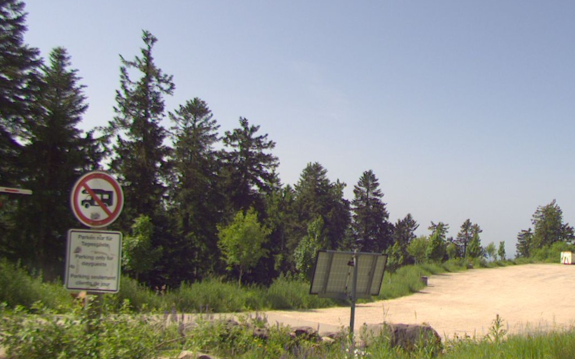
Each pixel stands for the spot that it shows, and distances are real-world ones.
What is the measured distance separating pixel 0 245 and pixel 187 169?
2555cm

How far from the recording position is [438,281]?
202ft

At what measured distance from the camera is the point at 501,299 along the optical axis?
47.0 m

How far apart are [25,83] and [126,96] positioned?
9.44m

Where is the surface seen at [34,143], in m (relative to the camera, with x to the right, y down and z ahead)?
(-17.58, -2.30, 44.39)

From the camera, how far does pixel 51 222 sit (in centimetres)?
4634

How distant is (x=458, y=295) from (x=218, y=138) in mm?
33320

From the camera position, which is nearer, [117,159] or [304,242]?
[304,242]

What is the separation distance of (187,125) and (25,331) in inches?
2536

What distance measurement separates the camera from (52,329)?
249 inches

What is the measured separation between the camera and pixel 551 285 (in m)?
62.2

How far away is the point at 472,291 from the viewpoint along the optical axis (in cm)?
5291

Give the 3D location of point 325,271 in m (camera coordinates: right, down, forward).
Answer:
(0.86, 1.97, 12.78)

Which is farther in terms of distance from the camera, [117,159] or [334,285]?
[117,159]

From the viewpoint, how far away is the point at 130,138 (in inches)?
2046

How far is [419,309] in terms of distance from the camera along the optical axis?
36.5 metres

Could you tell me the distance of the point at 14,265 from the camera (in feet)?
140

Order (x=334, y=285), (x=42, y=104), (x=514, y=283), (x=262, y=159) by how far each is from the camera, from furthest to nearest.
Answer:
(x=262, y=159) > (x=514, y=283) > (x=42, y=104) > (x=334, y=285)

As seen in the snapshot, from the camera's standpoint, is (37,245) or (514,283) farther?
(514,283)

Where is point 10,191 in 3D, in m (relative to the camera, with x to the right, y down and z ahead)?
(-18.91, 0.96, 43.55)

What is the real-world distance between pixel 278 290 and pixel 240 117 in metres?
40.0

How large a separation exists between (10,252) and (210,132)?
29.4 meters

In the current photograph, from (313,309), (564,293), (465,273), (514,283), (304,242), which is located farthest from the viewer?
(465,273)
